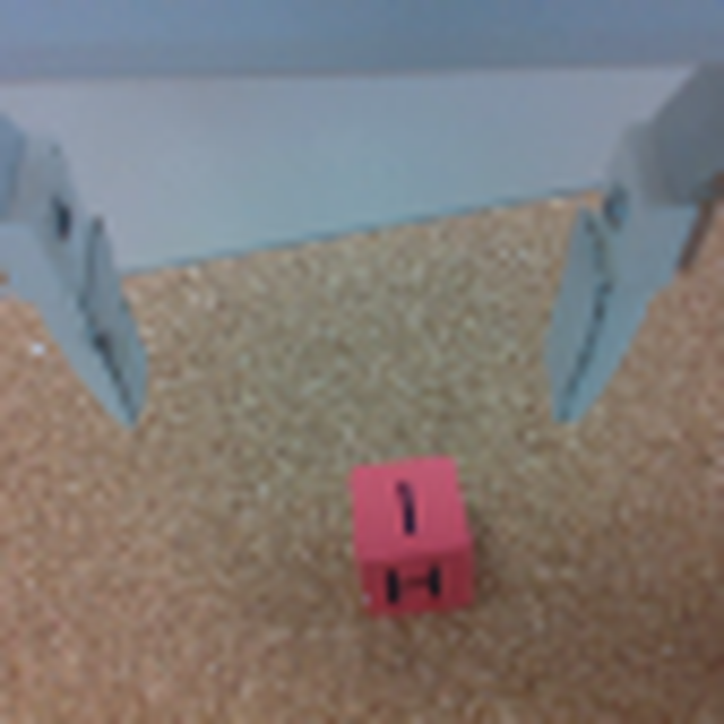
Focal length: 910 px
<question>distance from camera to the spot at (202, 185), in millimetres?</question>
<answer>429 mm.</answer>
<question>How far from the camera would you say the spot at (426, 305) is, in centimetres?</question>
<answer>38.7 cm.</answer>
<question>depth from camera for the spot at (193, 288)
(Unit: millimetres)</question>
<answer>403 mm.</answer>
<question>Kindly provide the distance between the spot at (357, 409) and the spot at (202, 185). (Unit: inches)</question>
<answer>5.8 in.</answer>
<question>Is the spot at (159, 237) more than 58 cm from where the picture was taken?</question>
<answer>No.</answer>
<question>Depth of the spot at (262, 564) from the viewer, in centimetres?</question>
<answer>30.9 cm.</answer>
